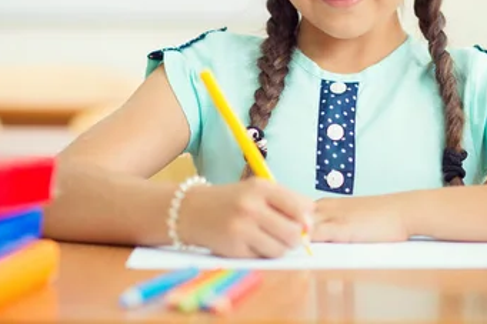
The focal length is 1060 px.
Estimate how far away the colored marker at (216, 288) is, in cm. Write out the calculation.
Opposite edges: (181, 310), (245, 269)
Physical size across the view ≈ 5.2 cm
Apparent size = sqrt((245 - 181)^2 + (310 - 269)^2) = 76 px
Distance from the camera = focal length * physical size / apparent size = 1060 * 5.2 / 76 = 72.5 cm
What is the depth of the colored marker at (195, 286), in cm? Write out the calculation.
Opposite edges: (167, 306), (221, 269)
Physical size across the view ≈ 4.6 cm
Apparent size = sqrt((221 - 167)^2 + (306 - 269)^2) = 65 px
Distance from the camera = focal length * physical size / apparent size = 1060 * 4.6 / 65 = 75.0 cm
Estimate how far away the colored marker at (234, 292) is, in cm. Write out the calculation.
Opposite edges: (202, 310), (259, 275)
Physical size across the view ≈ 4.7 cm
Apparent size = sqrt((259 - 202)^2 + (310 - 275)^2) = 67 px
Distance from the camera = focal length * physical size / apparent size = 1060 * 4.7 / 67 = 74.4 cm
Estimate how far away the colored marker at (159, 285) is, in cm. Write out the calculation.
Opposite edges: (119, 303), (199, 271)
Physical size across the view ≈ 6.1 cm
Apparent size = sqrt((199 - 119)^2 + (303 - 271)^2) = 86 px
Distance from the camera = focal length * physical size / apparent size = 1060 * 6.1 / 86 = 75.2 cm
